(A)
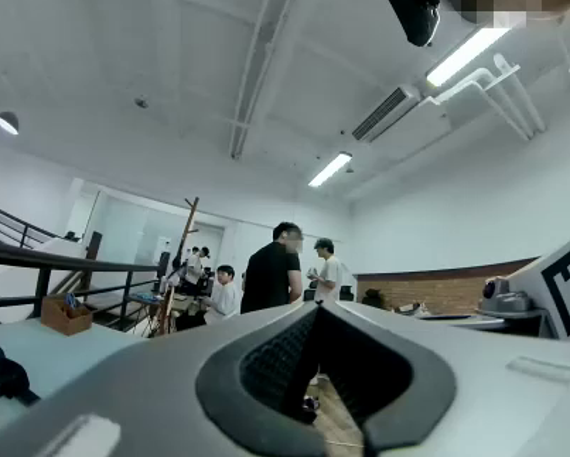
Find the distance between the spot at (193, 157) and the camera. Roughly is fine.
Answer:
The spot at (193, 157) sits about 13 ft away.
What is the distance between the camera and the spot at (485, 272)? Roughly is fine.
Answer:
The spot at (485, 272) sits about 7 ft away.
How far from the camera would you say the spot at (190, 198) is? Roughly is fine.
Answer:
Maybe 13 ft.
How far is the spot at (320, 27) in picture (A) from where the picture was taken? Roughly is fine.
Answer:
I'd say 5 ft.
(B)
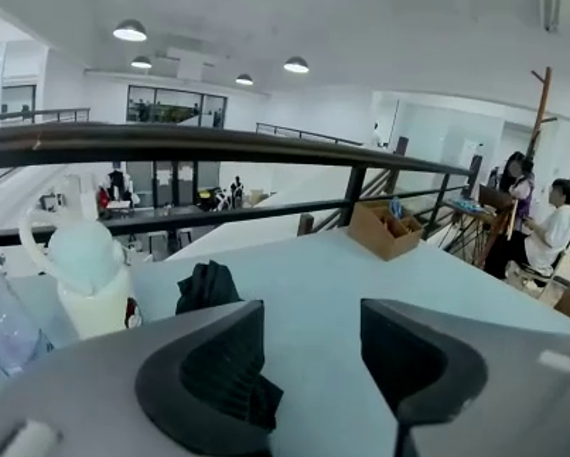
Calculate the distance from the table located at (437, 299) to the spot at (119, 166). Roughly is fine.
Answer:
Roughly 26 ft in a straight line.
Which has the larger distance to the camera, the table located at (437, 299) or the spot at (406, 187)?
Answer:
The spot at (406, 187) is further away.
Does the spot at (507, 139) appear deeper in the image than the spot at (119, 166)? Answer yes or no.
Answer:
no
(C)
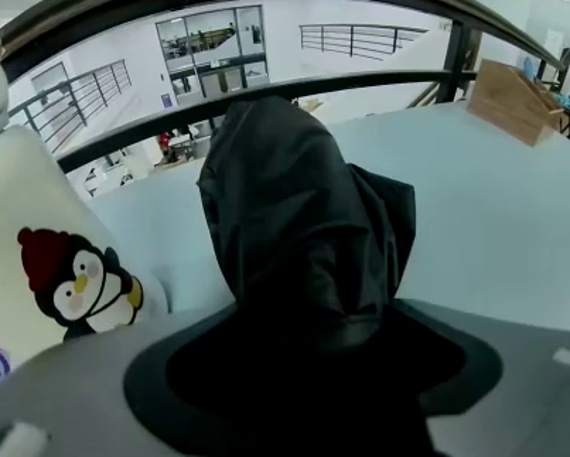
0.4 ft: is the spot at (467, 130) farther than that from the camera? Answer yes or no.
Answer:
yes
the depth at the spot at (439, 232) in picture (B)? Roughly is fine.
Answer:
That's 8 ft.
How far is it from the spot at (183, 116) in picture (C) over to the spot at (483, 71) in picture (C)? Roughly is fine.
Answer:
Approximately 2 ft.
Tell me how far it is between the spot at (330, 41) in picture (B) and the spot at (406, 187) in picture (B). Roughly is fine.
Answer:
They're about 13 ft apart.
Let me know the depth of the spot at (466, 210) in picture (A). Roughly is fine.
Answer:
That's 8 ft.
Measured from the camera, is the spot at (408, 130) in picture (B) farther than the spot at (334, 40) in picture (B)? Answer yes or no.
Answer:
yes
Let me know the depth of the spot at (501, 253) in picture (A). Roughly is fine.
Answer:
Its depth is about 6 ft.
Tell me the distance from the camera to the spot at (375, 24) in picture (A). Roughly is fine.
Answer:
Close to 5 ft.
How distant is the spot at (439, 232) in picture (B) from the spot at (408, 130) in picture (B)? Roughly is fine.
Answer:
About 12 ft, straight-line.
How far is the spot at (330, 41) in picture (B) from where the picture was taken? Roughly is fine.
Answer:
The camera is 12 ft from the spot at (330, 41) in picture (B).
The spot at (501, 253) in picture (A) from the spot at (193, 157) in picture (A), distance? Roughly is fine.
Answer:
Looks like 17 ft.
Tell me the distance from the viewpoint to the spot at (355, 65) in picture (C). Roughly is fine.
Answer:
That's 14 ft.
